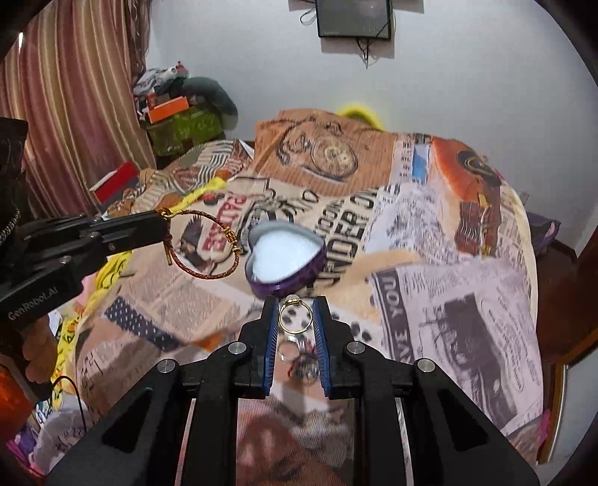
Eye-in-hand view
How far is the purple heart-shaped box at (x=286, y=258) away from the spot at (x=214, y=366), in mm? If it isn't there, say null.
Estimated: 214mm.

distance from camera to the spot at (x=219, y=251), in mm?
The spot at (x=219, y=251) sits about 335mm away.

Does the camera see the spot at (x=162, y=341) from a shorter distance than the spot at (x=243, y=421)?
no

